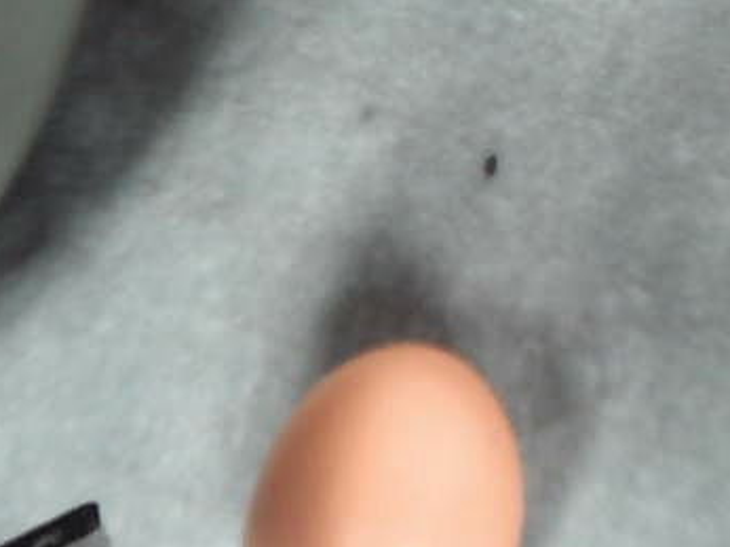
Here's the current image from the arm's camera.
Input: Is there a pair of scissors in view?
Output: No
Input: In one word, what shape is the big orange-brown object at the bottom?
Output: Oval
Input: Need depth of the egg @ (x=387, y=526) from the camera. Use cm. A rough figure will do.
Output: ~14 centimeters
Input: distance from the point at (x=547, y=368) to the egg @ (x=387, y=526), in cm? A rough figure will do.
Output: ~5 centimeters
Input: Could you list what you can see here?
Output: Brown egg, grey surface, dark speck, black-tipped object, pale curved edge
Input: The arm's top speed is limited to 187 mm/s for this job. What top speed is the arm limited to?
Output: The arm is limited to a top speed of 187 mm/s.
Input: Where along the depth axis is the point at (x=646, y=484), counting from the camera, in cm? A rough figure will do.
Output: ~17 centimeters
